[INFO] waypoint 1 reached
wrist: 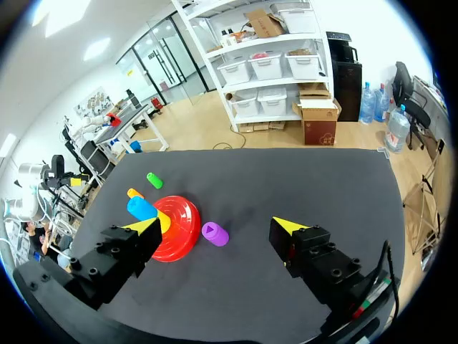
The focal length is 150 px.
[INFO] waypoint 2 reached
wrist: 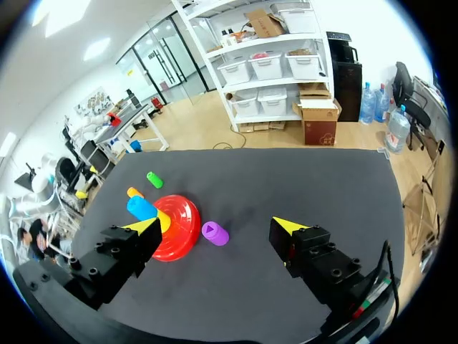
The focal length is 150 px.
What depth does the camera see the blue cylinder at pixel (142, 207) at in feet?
around 0.8 feet
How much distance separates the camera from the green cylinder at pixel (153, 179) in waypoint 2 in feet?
around 1.4 feet
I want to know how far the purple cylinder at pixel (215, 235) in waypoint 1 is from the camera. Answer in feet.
around 0.8 feet
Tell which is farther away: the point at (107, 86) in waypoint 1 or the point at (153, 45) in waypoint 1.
the point at (107, 86) in waypoint 1
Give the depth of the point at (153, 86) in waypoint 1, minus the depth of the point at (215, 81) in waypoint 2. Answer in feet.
9.1 feet
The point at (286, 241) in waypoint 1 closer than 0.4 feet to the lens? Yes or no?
yes
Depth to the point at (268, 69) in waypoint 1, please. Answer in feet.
around 3.7 feet
